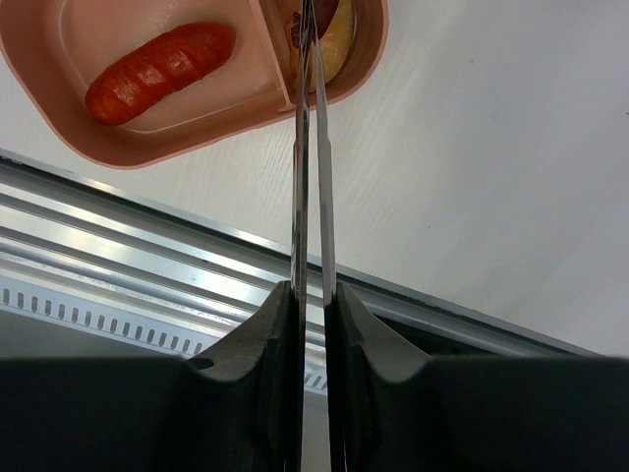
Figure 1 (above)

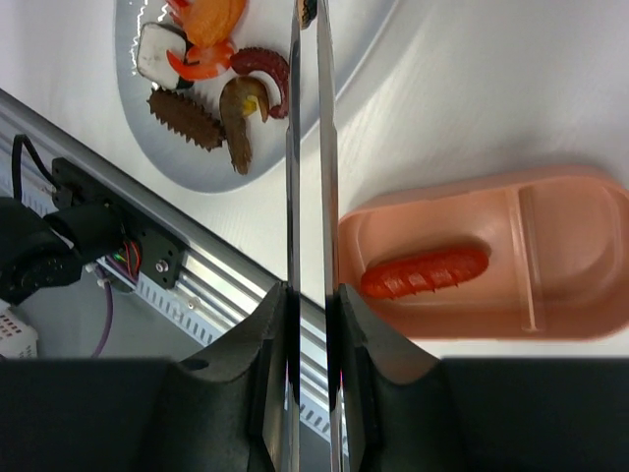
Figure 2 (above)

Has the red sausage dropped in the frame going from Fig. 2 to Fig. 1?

No

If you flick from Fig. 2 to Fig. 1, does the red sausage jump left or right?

Left

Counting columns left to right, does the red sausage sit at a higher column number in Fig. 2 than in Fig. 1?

Yes

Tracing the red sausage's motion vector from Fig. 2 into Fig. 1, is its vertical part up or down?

Up

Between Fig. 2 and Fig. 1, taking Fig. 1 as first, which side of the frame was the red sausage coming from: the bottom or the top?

The top

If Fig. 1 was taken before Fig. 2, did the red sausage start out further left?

Yes

